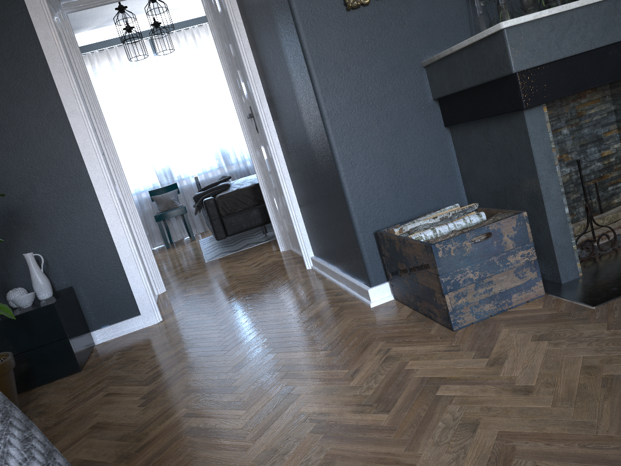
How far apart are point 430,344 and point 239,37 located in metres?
2.29

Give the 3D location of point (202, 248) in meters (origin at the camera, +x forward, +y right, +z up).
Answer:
(6.09, -1.22, -0.08)

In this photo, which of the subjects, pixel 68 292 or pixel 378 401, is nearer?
pixel 378 401

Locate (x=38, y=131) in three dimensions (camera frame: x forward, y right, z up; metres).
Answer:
(3.08, -1.56, 0.63)

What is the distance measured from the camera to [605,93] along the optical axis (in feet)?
8.41

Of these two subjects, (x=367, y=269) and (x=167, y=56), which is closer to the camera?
(x=367, y=269)

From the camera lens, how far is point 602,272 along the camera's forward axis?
2.01 m

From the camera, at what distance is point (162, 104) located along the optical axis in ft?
24.6

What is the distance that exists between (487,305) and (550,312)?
0.21 meters

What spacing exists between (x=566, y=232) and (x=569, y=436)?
1008mm

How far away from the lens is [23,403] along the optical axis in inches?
101

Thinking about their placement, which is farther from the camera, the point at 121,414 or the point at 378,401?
the point at 121,414

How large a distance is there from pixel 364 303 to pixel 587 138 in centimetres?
133

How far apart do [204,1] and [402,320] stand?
312cm

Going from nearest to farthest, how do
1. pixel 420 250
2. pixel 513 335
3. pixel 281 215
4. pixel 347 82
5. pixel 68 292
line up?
pixel 513 335, pixel 420 250, pixel 347 82, pixel 68 292, pixel 281 215

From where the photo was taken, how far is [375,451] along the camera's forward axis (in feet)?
4.41

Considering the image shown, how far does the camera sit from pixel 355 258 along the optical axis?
2539 millimetres

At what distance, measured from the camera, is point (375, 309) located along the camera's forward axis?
93.3 inches

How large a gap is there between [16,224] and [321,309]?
1872mm

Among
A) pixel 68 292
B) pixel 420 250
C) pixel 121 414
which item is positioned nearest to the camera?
pixel 420 250

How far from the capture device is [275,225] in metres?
4.40

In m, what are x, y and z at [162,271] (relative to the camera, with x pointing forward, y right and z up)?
(5.32, -1.46, -0.30)

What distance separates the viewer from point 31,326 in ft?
8.82
